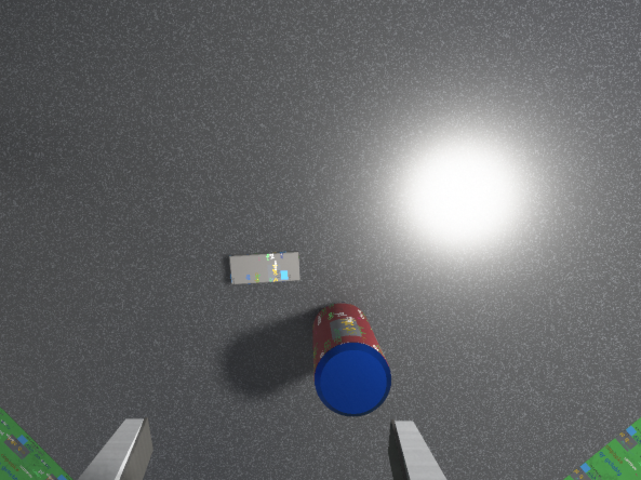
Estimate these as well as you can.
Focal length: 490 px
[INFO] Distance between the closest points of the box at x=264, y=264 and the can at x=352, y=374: 4 cm
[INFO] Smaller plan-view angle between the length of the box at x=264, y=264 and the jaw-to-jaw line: 4°
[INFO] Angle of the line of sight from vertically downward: 6°
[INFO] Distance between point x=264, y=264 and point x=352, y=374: 15 cm
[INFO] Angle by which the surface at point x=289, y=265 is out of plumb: 90°
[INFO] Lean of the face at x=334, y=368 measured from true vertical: 90°
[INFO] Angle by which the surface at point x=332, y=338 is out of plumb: 0°
